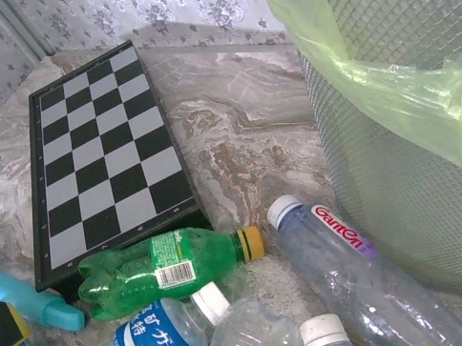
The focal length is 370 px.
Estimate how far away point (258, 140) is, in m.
0.425
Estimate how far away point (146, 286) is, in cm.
30.9
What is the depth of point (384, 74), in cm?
12.7
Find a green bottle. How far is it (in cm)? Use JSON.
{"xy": [172, 264], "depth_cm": 30.7}
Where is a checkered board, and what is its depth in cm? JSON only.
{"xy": [111, 177], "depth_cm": 41.0}
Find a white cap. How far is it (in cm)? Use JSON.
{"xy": [321, 331], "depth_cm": 25.4}
